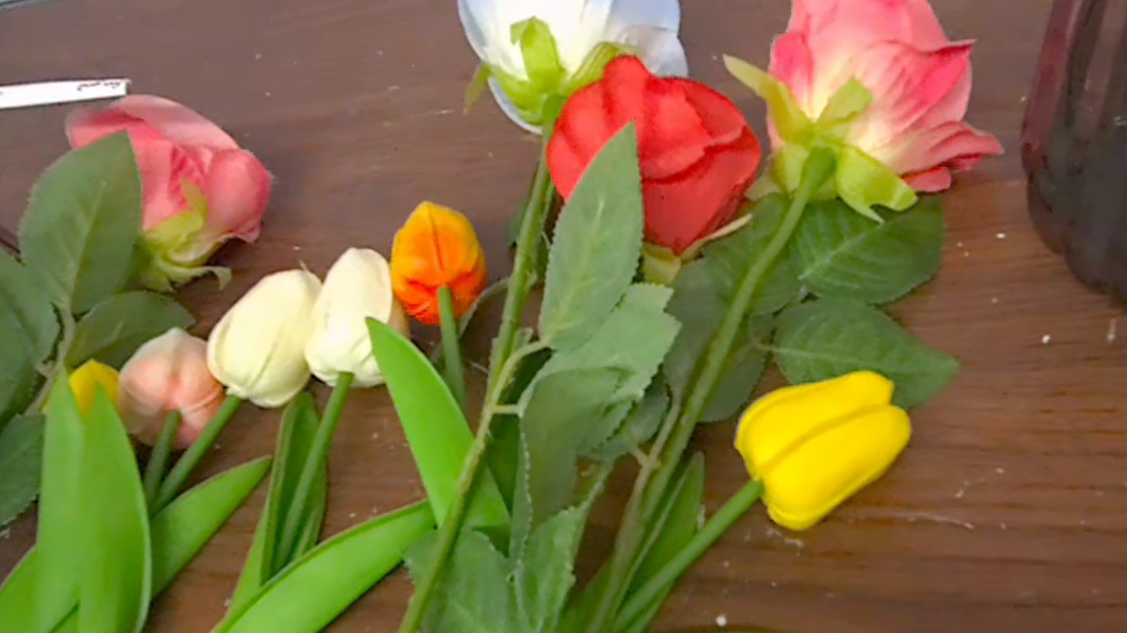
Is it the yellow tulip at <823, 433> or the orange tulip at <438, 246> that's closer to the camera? the yellow tulip
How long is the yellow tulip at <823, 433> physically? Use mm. 42 mm
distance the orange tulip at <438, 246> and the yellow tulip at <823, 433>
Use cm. 15.4 cm
